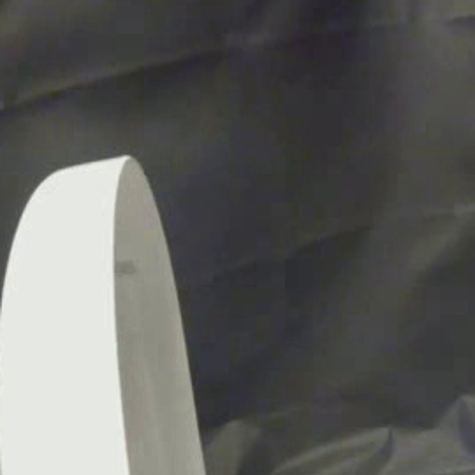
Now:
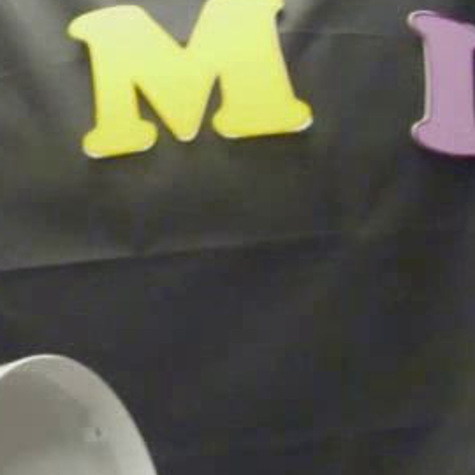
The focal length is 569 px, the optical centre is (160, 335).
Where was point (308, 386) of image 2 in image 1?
[223, 212]
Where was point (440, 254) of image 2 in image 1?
[336, 57]
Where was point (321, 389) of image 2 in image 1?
[237, 214]
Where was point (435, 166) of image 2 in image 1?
out of view
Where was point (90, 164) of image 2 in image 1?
out of view
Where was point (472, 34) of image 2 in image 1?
out of view
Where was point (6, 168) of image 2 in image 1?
out of view
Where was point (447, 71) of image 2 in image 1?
out of view
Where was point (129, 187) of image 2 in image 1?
out of view
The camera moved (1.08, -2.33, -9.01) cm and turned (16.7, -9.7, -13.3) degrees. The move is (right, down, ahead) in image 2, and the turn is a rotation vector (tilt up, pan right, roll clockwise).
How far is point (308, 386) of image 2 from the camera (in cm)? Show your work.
Match in image 1: (223, 212)
Lens distortion: too large to triangulate
Depth: about 97.2 cm
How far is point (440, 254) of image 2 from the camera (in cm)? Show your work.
Match in image 1: (336, 57)
Lens distortion: too large to triangulate
Depth: about 90.2 cm
